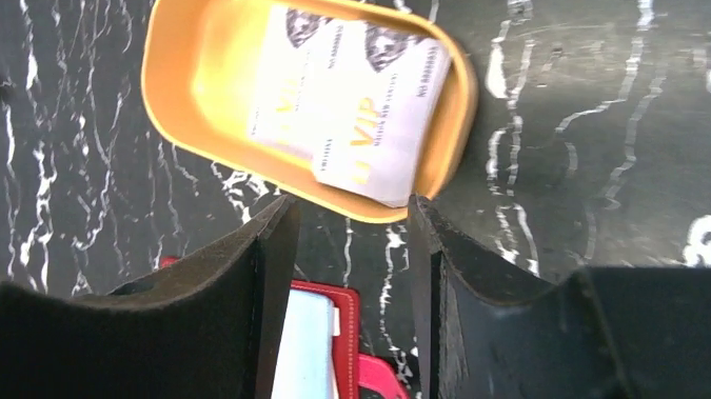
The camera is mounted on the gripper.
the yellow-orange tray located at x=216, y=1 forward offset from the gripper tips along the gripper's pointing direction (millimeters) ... 173
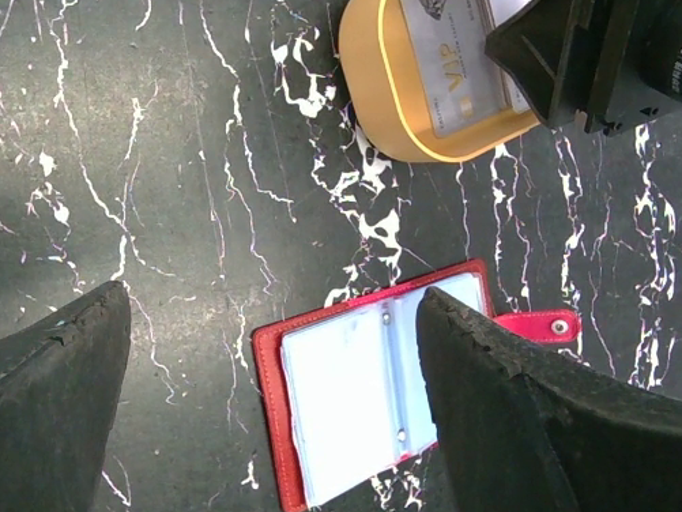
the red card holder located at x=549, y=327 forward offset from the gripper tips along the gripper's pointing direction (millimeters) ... 105
